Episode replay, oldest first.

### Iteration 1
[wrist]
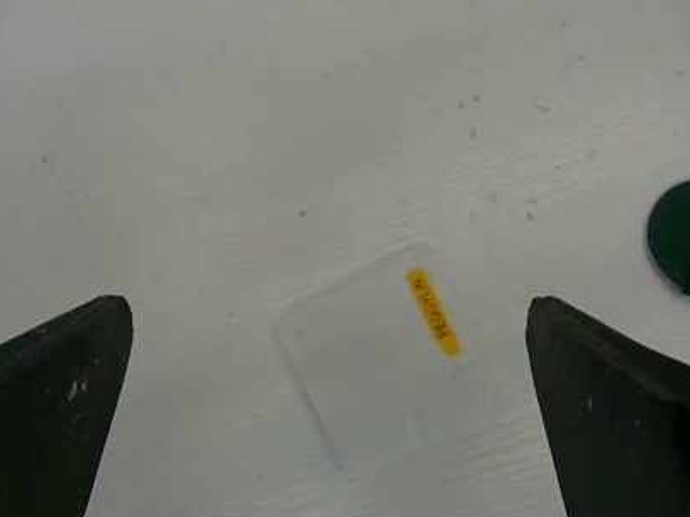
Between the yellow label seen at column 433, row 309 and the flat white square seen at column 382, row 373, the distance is 0.035 m.
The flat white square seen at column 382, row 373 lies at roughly 0.281 m from the camera.

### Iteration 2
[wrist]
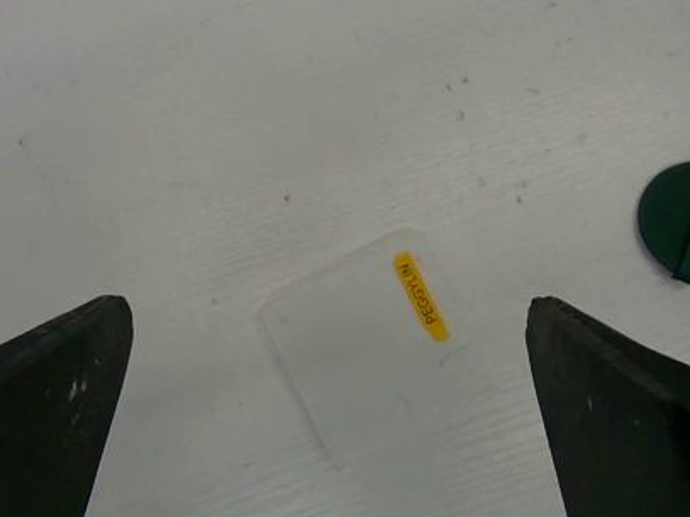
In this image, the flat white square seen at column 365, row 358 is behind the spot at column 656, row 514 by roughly 0.188 m.

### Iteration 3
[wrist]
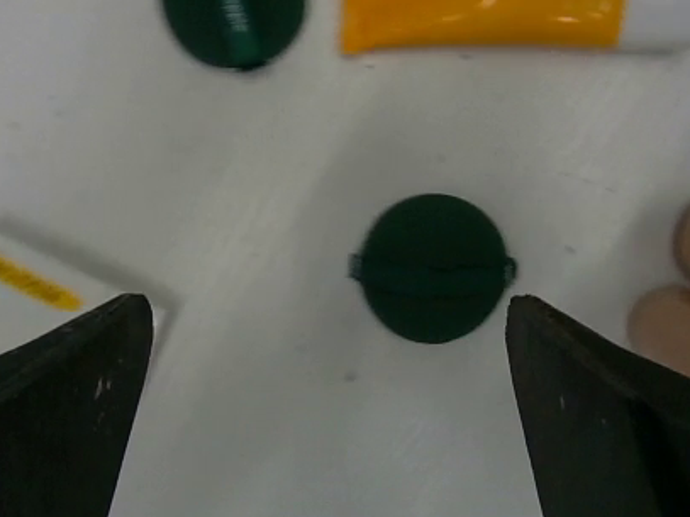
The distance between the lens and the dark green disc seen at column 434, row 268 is 0.233 m.
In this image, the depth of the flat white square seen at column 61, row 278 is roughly 0.238 m.
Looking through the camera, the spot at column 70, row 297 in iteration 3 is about 0.238 m away.
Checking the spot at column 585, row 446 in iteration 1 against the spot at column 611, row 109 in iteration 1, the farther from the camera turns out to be the spot at column 611, row 109 in iteration 1.
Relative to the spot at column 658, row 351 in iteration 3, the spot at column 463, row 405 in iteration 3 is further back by 0.035 m.
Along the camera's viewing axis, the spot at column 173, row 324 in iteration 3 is 0.248 m out.
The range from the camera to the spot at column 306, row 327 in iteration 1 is 0.286 m.
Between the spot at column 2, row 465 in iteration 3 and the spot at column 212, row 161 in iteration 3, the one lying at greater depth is the spot at column 212, row 161 in iteration 3.
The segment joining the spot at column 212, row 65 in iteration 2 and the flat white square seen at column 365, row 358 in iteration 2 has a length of 0.146 m.
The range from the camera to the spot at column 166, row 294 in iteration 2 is 0.292 m.
